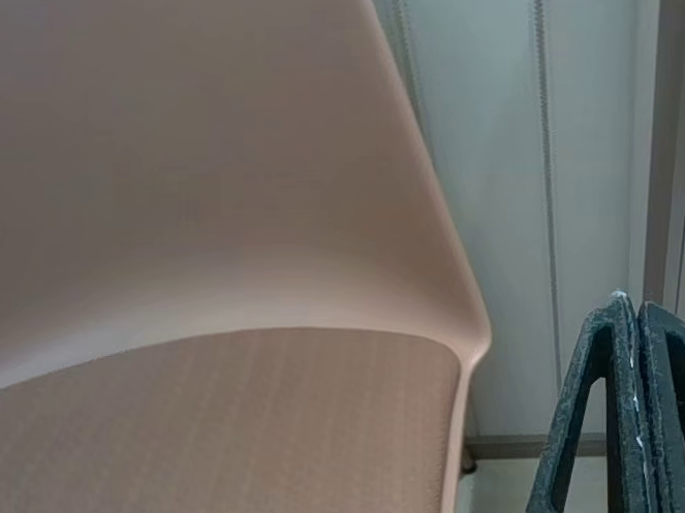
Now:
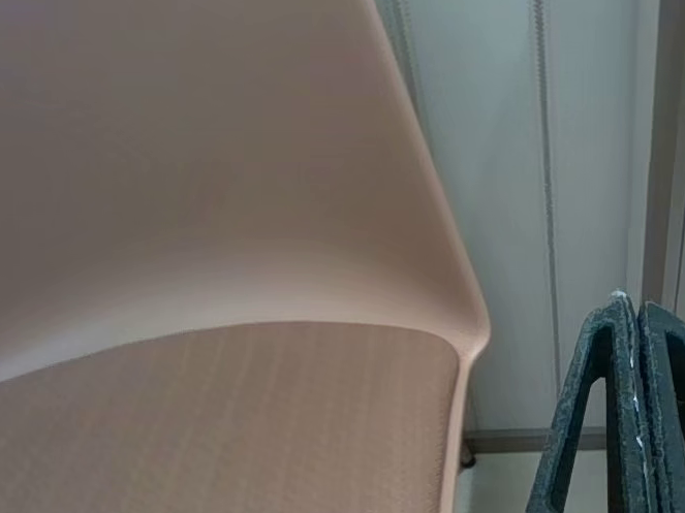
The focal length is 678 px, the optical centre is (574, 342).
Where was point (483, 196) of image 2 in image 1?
[484, 203]
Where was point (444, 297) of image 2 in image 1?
[445, 303]
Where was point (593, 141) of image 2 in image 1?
[594, 148]
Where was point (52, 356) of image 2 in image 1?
[54, 362]
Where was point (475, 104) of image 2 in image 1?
[476, 111]
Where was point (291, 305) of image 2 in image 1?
[293, 311]
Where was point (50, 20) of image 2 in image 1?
[54, 28]
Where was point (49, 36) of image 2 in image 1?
[53, 45]
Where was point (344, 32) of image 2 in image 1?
[346, 40]
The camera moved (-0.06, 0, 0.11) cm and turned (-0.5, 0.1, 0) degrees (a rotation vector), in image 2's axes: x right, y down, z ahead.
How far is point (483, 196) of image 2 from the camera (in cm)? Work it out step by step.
Same point in image 1: (484, 203)
Lens distortion: small
Corrected for the turn = (484, 203) rotated by (0.5, -0.1, 0) degrees = (483, 197)
Shift in y = 197 - 196 = 1 px, too small to triangulate
Depth ≈ 68.5 cm
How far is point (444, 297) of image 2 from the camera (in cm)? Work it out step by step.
Same point in image 1: (445, 303)
Lens distortion: small
Corrected for the turn = (445, 303) rotated by (0.5, -0.1, 0) degrees = (444, 297)
Shift in x = 444 - 444 = 0 px, too small to triangulate
Depth ≈ 59.3 cm
